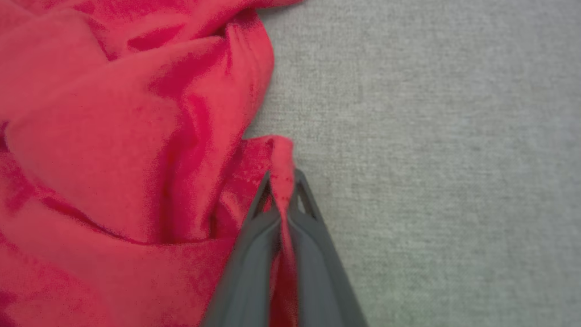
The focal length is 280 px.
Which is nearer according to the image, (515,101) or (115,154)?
(115,154)

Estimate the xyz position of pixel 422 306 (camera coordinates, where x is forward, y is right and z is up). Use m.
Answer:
(0.093, 0.044, -0.048)

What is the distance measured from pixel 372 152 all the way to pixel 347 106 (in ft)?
0.073

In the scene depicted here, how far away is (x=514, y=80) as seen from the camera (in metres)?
0.117

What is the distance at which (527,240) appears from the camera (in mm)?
97

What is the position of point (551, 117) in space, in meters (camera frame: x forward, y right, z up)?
(0.111, 0.106, 0.019)

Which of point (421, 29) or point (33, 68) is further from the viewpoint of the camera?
point (421, 29)

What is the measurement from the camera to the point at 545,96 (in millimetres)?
114

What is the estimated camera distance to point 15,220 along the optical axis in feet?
0.314

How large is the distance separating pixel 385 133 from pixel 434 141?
1.9 centimetres

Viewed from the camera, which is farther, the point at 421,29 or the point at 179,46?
the point at 421,29

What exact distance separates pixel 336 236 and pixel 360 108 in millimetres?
53

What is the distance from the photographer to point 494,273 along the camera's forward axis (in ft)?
0.312

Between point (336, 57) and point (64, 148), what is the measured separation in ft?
0.356

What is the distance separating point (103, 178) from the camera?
8.3 centimetres

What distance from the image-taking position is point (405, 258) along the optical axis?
0.098 metres

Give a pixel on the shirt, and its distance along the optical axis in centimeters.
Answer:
(219, 119), 9.9 centimeters

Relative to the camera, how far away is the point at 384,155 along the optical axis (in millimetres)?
109
